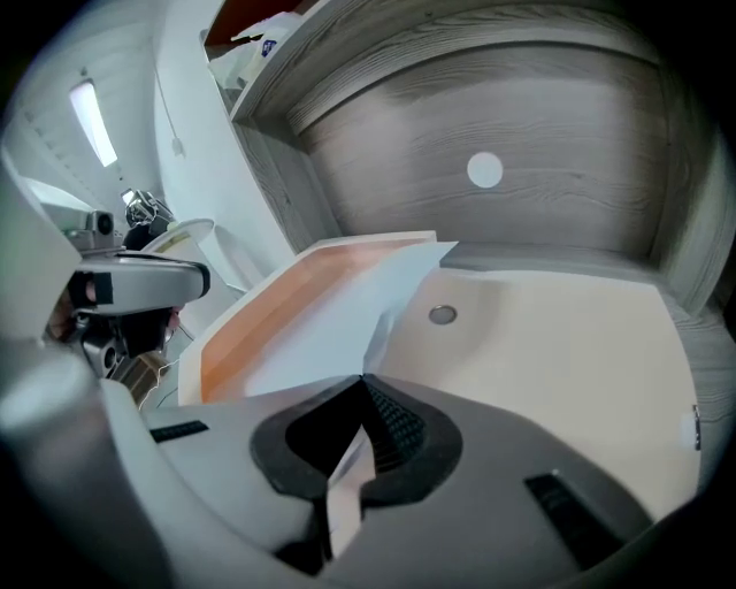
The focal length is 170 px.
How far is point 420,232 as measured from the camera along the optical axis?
21.2 cm

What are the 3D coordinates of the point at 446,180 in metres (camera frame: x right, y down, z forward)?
(0.120, -0.169, 0.221)

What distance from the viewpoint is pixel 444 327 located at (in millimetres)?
159

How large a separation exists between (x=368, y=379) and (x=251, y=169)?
0.35m

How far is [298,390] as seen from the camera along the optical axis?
8.1 cm

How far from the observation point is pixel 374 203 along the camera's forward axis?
1.021ft

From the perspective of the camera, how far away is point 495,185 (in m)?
0.19

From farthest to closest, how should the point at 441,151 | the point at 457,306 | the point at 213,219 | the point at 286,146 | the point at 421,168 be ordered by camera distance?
the point at 213,219, the point at 286,146, the point at 421,168, the point at 441,151, the point at 457,306

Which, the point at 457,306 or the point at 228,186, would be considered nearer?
the point at 457,306

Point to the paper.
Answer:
[335, 318]

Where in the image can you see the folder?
(553, 335)

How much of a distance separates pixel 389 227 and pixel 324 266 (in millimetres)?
149

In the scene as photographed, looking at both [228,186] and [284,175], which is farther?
[228,186]

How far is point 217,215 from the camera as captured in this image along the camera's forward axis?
0.80 m

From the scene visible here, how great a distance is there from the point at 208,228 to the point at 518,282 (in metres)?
1.62

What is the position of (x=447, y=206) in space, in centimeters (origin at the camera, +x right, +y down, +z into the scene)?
(13.0, -13.7, 24.7)

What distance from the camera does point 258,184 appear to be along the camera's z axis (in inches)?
9.55

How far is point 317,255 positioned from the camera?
283 millimetres
